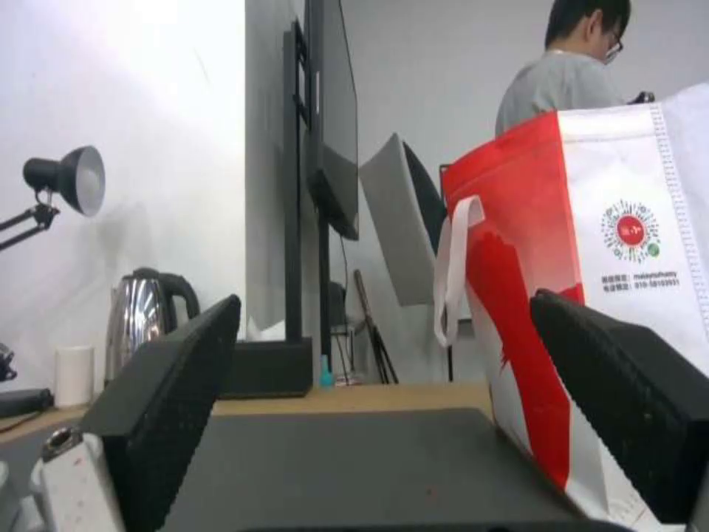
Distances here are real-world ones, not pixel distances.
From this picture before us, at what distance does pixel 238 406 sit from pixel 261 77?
0.728 m

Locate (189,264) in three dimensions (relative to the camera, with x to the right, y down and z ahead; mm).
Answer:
(-464, -9, 983)

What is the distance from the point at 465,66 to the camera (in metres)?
3.114

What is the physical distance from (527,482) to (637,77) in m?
3.590

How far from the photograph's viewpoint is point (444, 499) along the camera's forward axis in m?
0.380

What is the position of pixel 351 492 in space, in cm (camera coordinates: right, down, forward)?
(-0.7, 18.6, 39.5)

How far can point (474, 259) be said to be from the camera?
41.5cm

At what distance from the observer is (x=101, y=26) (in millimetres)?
1014

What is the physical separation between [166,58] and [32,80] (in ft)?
1.347

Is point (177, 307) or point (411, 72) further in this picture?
point (411, 72)

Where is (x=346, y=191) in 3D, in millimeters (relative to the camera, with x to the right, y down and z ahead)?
(-44, -214, 1339)

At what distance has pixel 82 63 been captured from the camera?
3.330ft

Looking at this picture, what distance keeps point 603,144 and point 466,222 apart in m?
0.142

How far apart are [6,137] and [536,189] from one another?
4.562ft

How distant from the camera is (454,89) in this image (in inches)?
122.83

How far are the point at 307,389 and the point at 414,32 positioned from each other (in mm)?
2979

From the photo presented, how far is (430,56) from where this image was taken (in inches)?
124.20

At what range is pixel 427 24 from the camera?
316.6 cm

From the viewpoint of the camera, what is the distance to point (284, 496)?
386mm

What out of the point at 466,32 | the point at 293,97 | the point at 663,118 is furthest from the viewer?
the point at 466,32

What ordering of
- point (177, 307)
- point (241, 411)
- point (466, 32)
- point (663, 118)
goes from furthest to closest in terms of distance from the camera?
point (466, 32) > point (177, 307) > point (241, 411) > point (663, 118)

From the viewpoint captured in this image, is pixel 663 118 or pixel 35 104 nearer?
pixel 663 118

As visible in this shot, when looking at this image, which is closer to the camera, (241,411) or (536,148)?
(536,148)
